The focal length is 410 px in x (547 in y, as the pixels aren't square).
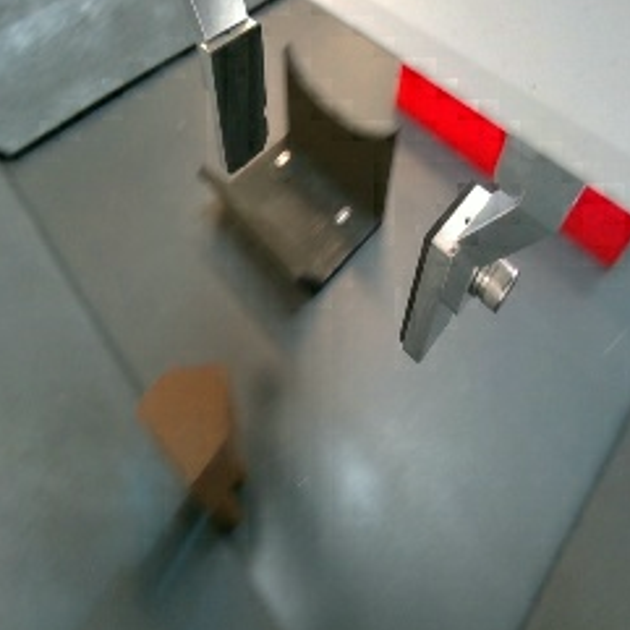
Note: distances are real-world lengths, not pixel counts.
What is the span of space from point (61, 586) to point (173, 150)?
308 mm

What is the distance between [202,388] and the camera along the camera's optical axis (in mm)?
184

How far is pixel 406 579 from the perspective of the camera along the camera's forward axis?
0.802 ft

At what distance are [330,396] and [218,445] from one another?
0.130 meters

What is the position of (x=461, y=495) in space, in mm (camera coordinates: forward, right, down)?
(265, 94, 87)

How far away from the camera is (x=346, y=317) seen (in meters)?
0.320

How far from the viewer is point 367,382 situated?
297 mm

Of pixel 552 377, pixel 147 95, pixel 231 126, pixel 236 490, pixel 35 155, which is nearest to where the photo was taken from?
pixel 231 126

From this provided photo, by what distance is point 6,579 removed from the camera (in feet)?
0.547

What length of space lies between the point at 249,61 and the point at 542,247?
0.308 metres

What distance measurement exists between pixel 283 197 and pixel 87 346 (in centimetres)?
18.2

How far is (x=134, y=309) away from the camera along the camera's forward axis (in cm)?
32.0

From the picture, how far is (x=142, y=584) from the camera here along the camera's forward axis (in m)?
0.196

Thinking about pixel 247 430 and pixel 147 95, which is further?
pixel 147 95

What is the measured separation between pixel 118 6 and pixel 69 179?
0.531 feet

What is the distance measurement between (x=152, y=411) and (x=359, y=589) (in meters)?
0.147

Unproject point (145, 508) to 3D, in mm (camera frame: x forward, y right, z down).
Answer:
(224, -94, 81)

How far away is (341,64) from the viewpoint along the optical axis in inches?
18.08

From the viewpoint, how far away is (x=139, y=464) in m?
0.242

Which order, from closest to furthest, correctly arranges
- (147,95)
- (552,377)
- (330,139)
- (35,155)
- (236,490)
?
(236,490) < (552,377) < (330,139) < (35,155) < (147,95)

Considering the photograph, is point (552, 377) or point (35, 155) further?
point (35, 155)

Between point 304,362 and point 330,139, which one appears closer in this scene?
point 304,362

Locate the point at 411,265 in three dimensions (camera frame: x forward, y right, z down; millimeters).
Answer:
(342, 81, -31)
